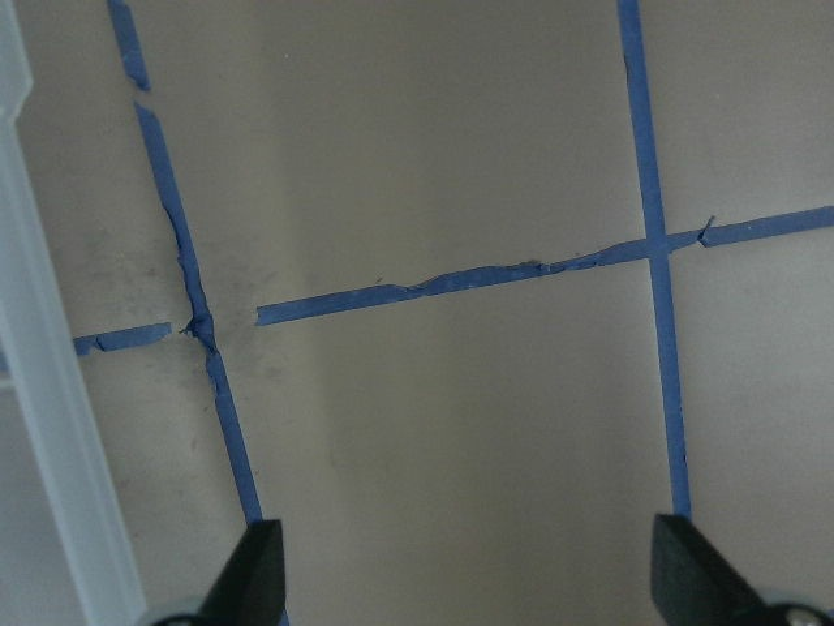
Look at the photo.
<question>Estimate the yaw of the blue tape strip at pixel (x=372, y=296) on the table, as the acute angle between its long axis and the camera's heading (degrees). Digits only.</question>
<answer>77</answer>
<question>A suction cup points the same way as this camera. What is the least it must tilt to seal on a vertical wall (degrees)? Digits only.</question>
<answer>78</answer>
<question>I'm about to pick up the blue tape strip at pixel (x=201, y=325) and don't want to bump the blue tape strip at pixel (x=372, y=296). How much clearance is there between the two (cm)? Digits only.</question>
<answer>2.3</answer>
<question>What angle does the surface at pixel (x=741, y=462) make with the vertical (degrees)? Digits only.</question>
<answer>90</answer>
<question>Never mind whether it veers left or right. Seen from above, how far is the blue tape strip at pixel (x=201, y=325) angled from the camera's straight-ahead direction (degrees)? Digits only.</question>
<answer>13</answer>
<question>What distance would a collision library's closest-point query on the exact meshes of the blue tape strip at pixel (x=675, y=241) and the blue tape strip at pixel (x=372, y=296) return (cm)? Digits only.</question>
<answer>1.1</answer>
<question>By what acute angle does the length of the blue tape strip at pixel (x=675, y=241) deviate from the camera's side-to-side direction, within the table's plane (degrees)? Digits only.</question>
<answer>18</answer>
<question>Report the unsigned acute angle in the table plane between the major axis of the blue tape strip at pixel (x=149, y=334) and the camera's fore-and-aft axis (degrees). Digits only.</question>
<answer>77</answer>
